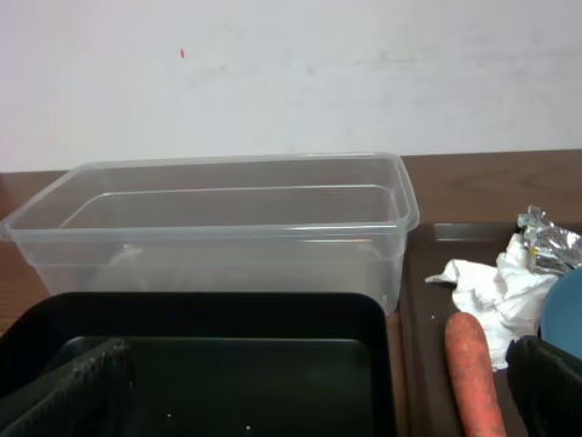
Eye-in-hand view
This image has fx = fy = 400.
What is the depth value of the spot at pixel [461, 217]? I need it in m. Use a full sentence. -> From where the picture was taken, the spot at pixel [461, 217] is about 0.440 metres away.
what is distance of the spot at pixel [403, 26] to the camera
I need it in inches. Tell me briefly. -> The depth of the spot at pixel [403, 26] is 20.1 inches.
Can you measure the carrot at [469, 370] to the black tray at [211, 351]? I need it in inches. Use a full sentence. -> The real-world distance between the carrot at [469, 370] and the black tray at [211, 351] is approximately 7.4 inches.
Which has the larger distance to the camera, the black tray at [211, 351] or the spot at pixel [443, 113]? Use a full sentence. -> Between the black tray at [211, 351] and the spot at pixel [443, 113], the one lying at greater depth is the spot at pixel [443, 113].
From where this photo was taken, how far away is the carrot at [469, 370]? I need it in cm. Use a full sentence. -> Measured from the camera, the carrot at [469, 370] is 24.1 centimetres away.
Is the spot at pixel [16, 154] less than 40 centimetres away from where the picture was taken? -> No
